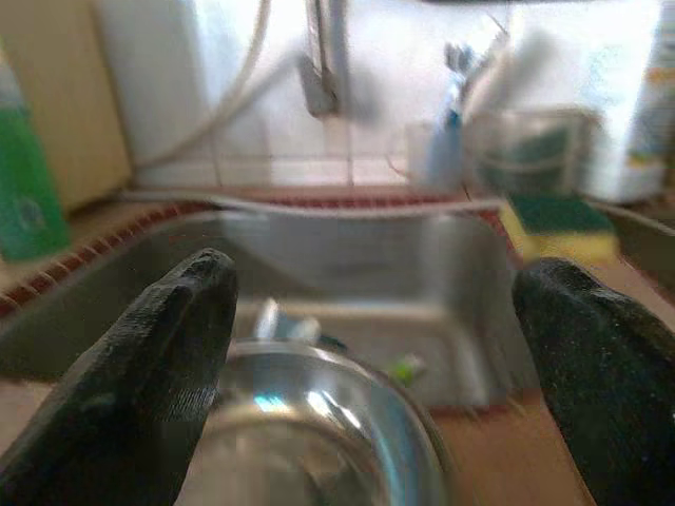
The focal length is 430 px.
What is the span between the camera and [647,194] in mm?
455

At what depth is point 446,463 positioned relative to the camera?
141mm

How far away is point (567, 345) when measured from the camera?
0.080 m

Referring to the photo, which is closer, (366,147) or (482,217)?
(482,217)

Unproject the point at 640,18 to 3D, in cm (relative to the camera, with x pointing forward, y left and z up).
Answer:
(38.6, -27.6, 20.9)

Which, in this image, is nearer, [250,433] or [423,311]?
[250,433]

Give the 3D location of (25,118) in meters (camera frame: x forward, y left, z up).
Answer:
(0.370, 0.270, 0.113)

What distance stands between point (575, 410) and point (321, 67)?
0.486 meters

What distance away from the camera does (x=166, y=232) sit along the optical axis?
51.0 centimetres

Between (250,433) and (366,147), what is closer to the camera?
(250,433)

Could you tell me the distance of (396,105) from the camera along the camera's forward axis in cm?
53.3

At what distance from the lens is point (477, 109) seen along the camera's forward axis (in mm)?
518

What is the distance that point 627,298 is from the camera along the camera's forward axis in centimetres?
7.5

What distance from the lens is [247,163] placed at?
59.3 centimetres

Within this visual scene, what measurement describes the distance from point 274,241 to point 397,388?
37.6cm

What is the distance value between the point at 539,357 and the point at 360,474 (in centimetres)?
10.7
